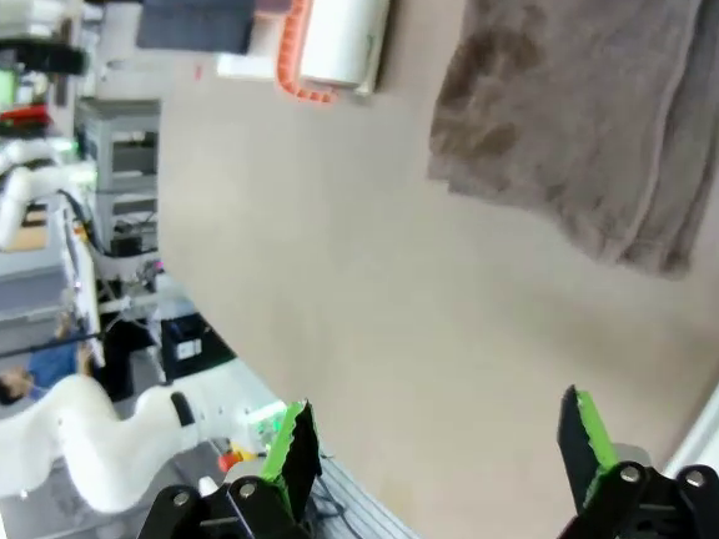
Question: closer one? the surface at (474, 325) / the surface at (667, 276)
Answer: The surface at (667, 276).

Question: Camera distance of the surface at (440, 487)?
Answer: Approximately 33.0 cm.

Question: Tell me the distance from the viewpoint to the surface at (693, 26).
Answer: Approximately 13.9 cm.

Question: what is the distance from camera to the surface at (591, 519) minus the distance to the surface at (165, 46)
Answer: Approximately -19.6 cm.

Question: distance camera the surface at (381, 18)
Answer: Approximately 27.9 cm.

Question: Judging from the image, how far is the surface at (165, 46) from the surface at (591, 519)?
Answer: Approximately 33.5 cm.

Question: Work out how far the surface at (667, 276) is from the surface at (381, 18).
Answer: Approximately 23.9 cm.

